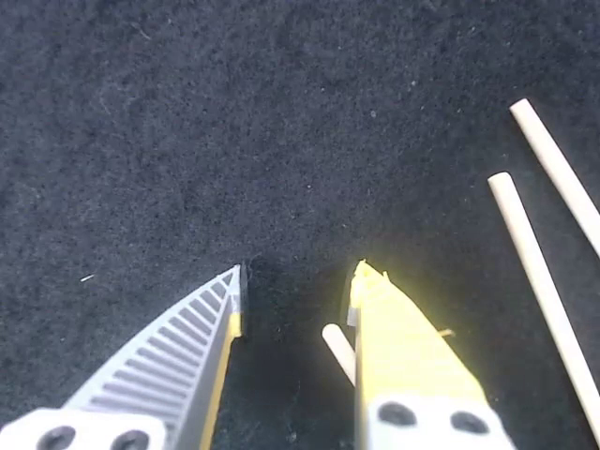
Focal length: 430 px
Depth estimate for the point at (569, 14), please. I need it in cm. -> It's 12.3 cm away.
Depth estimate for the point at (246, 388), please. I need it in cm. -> It's 12.7 cm away.
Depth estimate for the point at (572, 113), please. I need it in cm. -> It's 12.6 cm away.
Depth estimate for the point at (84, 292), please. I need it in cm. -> It's 12.0 cm away.
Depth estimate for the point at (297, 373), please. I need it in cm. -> It's 12.8 cm away.
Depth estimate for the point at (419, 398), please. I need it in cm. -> It's 7.6 cm away.
